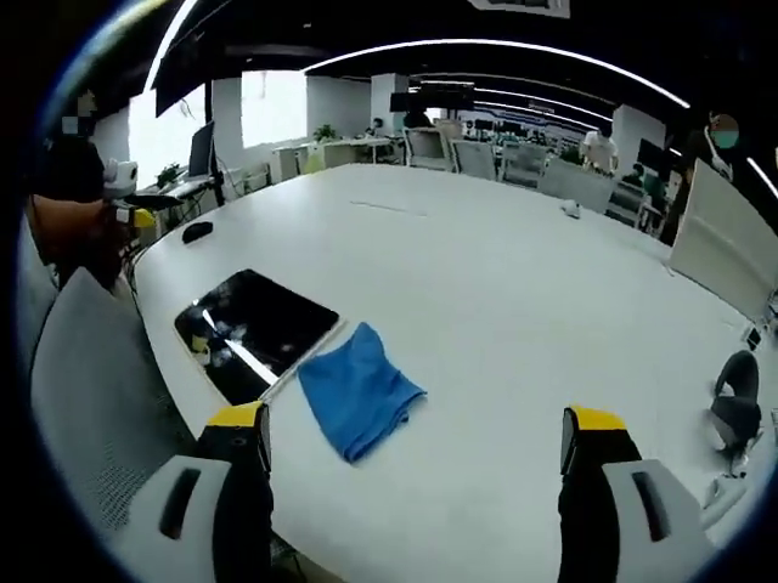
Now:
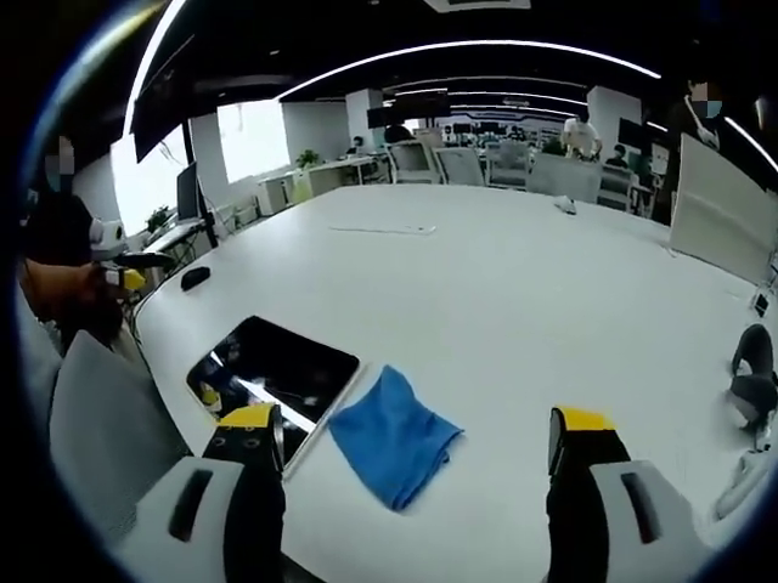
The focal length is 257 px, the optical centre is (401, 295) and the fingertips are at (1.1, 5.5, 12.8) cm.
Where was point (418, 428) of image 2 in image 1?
[383, 385]
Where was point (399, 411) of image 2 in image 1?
[367, 364]
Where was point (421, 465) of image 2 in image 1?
[379, 421]
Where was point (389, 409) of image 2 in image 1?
[358, 362]
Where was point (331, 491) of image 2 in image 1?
[289, 435]
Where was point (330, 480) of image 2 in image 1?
[290, 424]
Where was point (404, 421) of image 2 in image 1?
[370, 375]
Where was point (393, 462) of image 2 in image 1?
[353, 414]
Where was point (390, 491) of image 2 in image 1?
[345, 441]
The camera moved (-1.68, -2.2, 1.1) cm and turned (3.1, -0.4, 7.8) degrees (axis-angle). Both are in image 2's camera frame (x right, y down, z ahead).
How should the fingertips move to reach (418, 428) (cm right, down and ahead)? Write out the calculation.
Same point in image 1: (383, 385)
Lens distortion: too large to triangulate
Depth ≈ 19.1 cm
Right of the camera ≈ 1.4 cm
Down from the camera ≈ 11.0 cm
Offset = (right, down, depth) - fingertips = (1.4, 11.0, 19.1) - (1.1, 5.5, 12.8) = (0.3, 5.5, 6.3) cm
Between the fingers? no
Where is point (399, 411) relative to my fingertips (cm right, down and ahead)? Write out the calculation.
Same point in image 1: (367, 364)
Lens distortion: too large to triangulate
Depth ≈ 20.0 cm
Right of the camera ≈ -0.2 cm
Down from the camera ≈ 9.7 cm
Offset = (right, down, depth) - fingertips = (-0.2, 9.7, 20.0) - (1.1, 5.5, 12.8) = (-1.3, 4.2, 7.2) cm
Between the fingers? no
